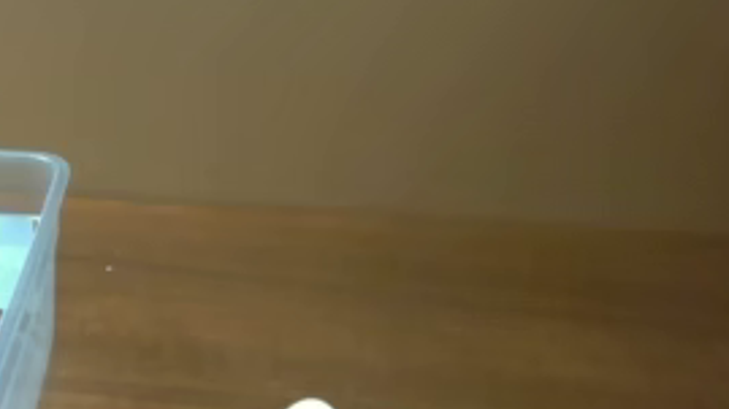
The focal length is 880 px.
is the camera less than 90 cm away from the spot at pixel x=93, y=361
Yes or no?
Yes.
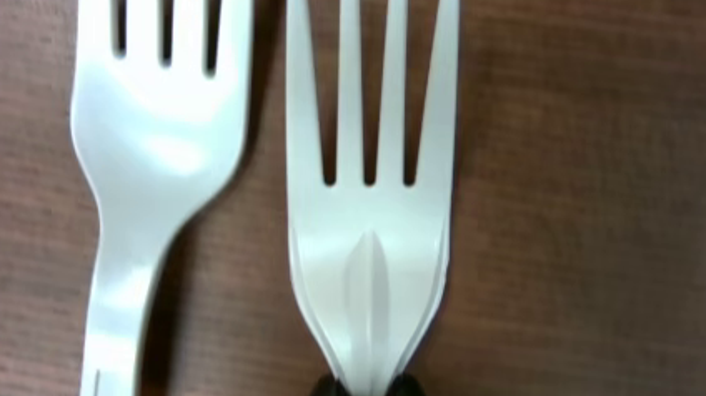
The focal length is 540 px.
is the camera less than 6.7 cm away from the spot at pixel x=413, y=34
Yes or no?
No.
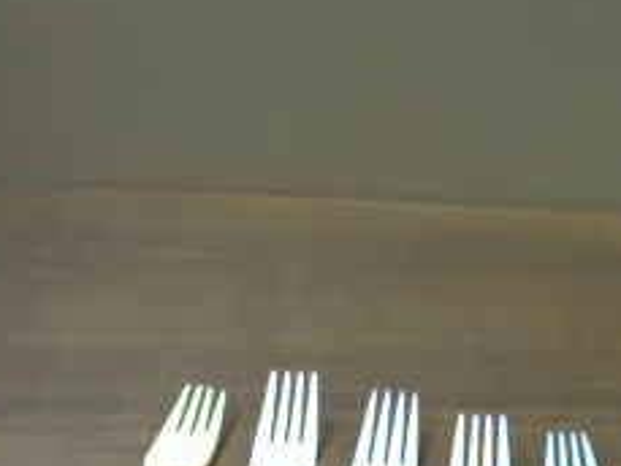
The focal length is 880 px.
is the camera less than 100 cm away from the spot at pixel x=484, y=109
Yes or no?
Yes.
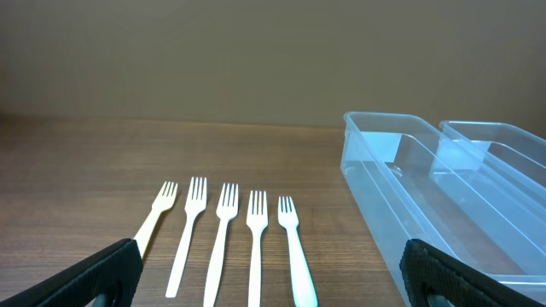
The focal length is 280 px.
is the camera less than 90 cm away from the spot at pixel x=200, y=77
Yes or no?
Yes.
